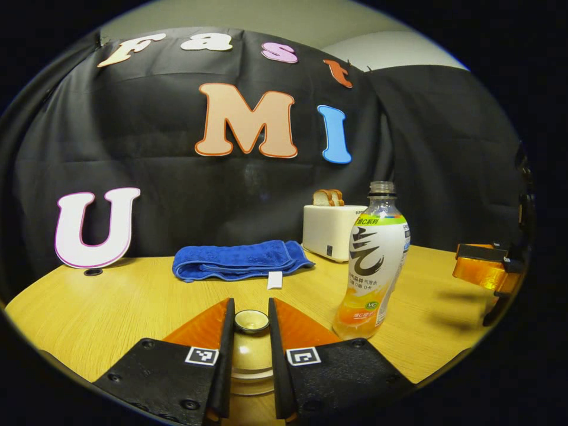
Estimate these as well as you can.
Between the surface at (360, 296) and the surface at (315, 315), the one lying at greater depth is the surface at (315, 315).
From the lens, the surface at (371, 199) is about 18.1 cm away.
The distance from the camera to the surface at (290, 351) comes out to 6.4 cm.
As far as I can tell, the surface at (227, 271) is 36.6 cm from the camera.
From the lens, the surface at (147, 326) is about 15.7 cm away.
The camera sees the surface at (163, 182) at a depth of 46.4 cm.
The estimated distance from the surface at (360, 296) to the surface at (227, 271) is 28.5 cm.
Measured in 3D, the distance from the surface at (290, 351) to the surface at (371, 199) is 16.8 cm.
